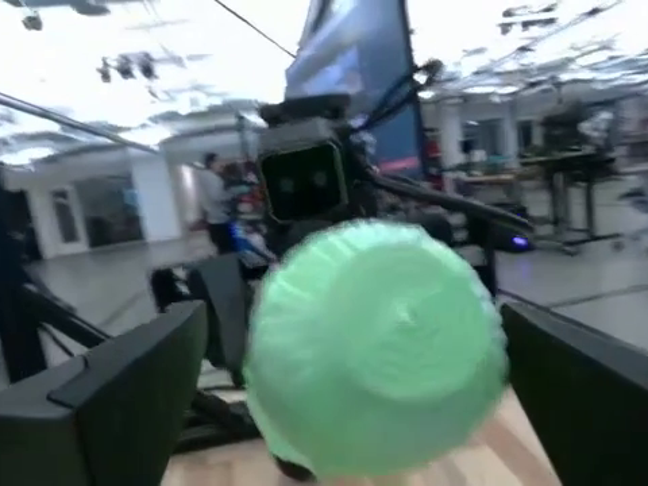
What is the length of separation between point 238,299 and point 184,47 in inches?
186.66

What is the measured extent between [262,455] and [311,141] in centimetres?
42.9

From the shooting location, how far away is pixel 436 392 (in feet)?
0.292

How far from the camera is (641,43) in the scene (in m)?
4.502

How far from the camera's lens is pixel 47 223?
458.7 cm

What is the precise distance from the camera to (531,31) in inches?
174.08

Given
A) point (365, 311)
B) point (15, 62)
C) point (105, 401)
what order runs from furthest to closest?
point (15, 62) > point (365, 311) > point (105, 401)

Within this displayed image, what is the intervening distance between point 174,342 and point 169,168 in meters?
4.918

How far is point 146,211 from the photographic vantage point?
4.703 meters

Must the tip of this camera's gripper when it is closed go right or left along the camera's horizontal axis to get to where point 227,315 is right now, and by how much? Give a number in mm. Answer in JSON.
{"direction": "left", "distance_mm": 51}

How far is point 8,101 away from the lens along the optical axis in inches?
156.75

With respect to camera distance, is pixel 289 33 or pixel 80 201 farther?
pixel 80 201

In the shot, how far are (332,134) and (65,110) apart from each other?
16.719ft

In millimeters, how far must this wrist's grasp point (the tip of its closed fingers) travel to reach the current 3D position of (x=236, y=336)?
85

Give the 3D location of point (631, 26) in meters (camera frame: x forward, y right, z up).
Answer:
(4.468, 3.099, 2.189)

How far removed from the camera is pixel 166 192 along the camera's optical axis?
184.56 inches

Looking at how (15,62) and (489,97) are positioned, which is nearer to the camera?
(15,62)

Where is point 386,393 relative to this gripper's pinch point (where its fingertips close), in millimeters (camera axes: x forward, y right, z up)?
(-24, 4, -10)

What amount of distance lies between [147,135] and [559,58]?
4.369 m

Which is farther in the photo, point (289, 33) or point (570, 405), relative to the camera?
point (289, 33)

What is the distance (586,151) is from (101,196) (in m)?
5.238

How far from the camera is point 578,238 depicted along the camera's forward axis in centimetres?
478.6

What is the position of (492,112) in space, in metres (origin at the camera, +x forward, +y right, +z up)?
(4.704, 1.790, 1.390)

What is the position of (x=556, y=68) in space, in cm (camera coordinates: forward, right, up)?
(459.6, 242.4, 182.3)

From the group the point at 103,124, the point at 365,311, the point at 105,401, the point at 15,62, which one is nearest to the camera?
the point at 105,401

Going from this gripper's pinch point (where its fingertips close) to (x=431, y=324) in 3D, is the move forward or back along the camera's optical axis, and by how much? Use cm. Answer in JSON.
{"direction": "back", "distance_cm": 2.1}

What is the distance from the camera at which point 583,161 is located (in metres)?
4.774
